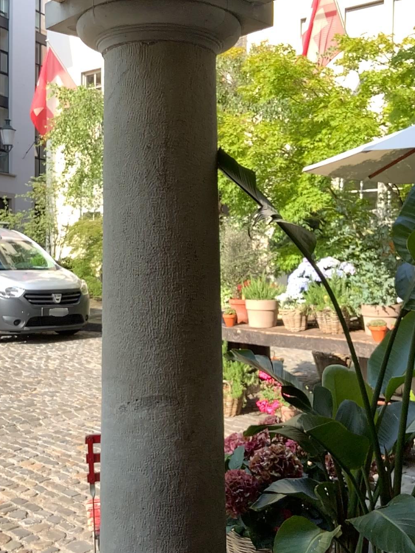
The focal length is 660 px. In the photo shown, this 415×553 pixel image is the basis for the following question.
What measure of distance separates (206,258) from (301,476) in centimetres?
96

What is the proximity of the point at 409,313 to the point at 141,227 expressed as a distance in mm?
973

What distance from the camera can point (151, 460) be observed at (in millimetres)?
1872

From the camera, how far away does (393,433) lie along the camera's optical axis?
2062 millimetres

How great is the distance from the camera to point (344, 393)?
2.15 m

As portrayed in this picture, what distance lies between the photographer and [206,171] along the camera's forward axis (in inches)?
76.0

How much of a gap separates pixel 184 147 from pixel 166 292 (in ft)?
1.36

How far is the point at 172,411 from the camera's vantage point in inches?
73.8

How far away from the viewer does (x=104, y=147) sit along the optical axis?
1930 millimetres

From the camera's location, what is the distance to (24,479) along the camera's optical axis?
400 cm

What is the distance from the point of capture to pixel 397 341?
223 cm

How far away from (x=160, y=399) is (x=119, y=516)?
38cm

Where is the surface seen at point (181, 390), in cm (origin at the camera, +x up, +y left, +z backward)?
(-33, 7, -188)

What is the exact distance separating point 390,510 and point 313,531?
0.71ft

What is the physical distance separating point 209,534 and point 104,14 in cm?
153

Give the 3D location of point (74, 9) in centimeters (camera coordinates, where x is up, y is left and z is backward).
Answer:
(75, 37, -184)

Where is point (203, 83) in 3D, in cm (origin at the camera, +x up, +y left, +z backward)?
(56, 1, -191)

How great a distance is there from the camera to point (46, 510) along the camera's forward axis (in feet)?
11.7
